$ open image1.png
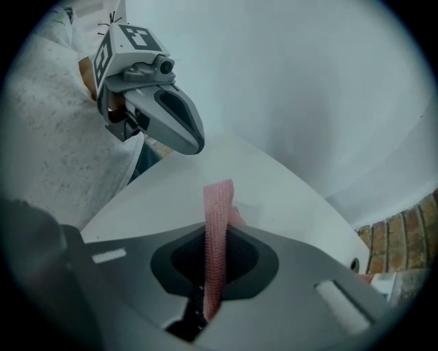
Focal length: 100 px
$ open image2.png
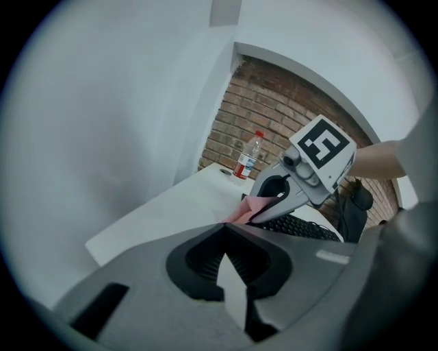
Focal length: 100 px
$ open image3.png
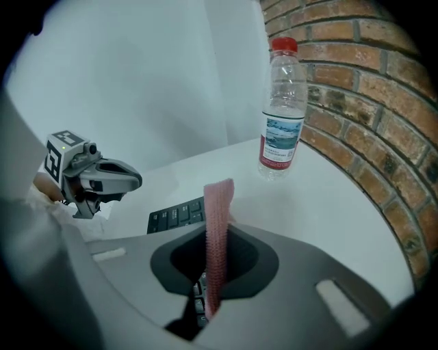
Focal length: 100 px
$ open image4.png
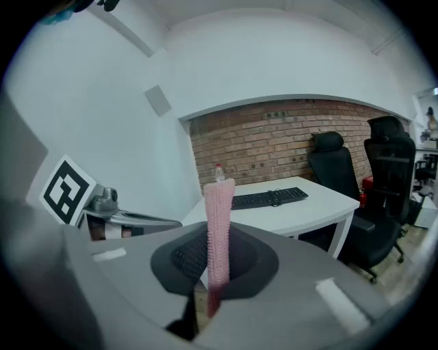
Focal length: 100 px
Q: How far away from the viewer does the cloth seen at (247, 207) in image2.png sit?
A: ~15.1 cm.
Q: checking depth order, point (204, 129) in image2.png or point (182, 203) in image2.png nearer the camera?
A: Point (182, 203) in image2.png.
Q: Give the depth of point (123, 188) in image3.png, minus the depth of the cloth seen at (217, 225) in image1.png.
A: 4.9 cm.
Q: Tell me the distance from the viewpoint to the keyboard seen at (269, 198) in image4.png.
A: ~47.1 cm.
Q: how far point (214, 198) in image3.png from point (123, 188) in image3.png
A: ~15.3 cm.
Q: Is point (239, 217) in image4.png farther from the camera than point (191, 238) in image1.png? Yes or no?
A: Yes.
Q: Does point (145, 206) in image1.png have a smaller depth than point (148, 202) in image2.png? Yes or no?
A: Yes.
